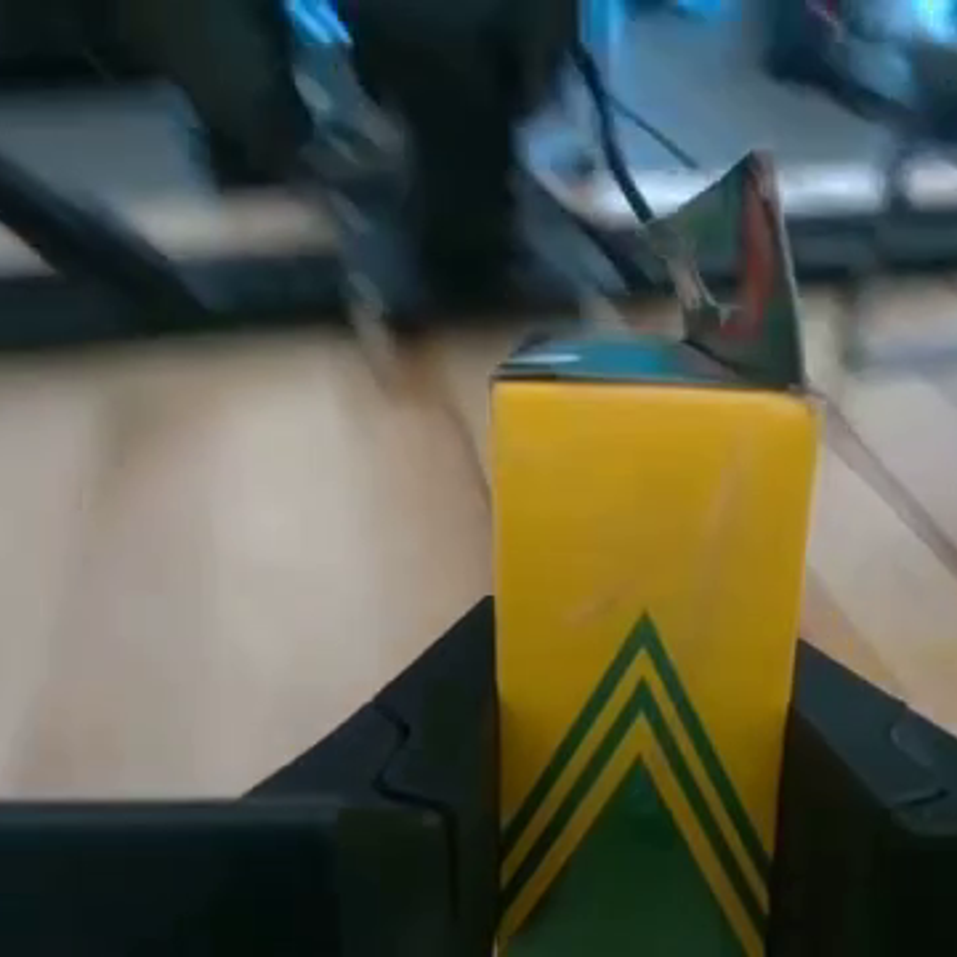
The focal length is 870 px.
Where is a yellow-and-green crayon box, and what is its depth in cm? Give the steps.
Pixel: (652, 429)
Edge pixels: (495, 555), (801, 555)
Size in pixels = 801 - 495 = 306 px
Physical size ≈ 2.5 cm
Depth = focal length × physical size / size in pixels = 870 × 2.5 / 306 = 7.1 cm
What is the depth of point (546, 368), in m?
0.072
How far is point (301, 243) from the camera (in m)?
0.434
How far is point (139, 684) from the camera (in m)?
0.234
